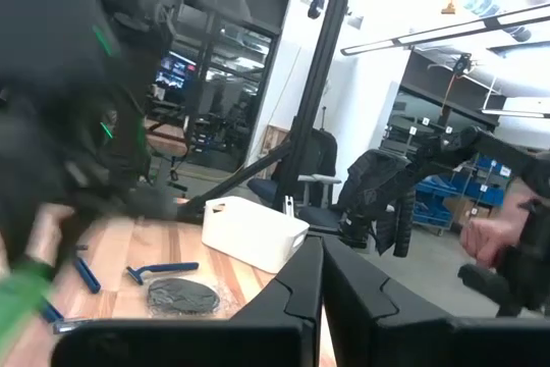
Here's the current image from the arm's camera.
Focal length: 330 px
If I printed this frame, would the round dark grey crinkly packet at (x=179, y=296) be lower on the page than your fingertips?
yes

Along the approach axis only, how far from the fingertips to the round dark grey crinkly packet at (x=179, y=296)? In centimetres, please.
28.7 centimetres

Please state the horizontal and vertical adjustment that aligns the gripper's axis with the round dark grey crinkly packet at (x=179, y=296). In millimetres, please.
172 millimetres to the left / 249 millimetres down

